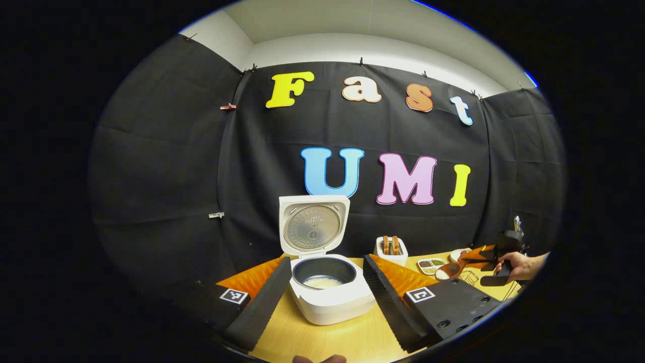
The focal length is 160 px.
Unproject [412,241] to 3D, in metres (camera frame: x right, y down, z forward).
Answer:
(0.487, 0.351, 0.746)

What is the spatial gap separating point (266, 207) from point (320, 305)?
2.269 ft

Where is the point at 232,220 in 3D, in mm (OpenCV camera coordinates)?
(-562, 241, 850)

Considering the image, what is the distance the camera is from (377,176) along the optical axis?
0.807 meters

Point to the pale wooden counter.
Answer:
[347,338]

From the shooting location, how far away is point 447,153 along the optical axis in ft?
2.286

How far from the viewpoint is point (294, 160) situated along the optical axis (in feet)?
2.743

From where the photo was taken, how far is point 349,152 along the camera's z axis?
81.2 centimetres

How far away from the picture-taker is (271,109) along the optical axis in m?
0.822

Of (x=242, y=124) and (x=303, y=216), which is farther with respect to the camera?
(x=242, y=124)

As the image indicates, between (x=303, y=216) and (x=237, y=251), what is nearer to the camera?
(x=303, y=216)

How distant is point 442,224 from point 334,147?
0.782 meters

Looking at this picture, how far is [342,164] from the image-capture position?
0.818m

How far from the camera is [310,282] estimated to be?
0.492m

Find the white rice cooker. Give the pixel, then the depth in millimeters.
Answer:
(330, 292), 313 millimeters

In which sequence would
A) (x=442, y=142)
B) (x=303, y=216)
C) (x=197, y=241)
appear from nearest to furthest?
(x=303, y=216), (x=197, y=241), (x=442, y=142)

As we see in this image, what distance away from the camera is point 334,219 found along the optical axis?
21.83 inches

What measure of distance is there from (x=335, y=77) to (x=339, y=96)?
167mm

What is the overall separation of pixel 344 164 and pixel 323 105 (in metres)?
0.403
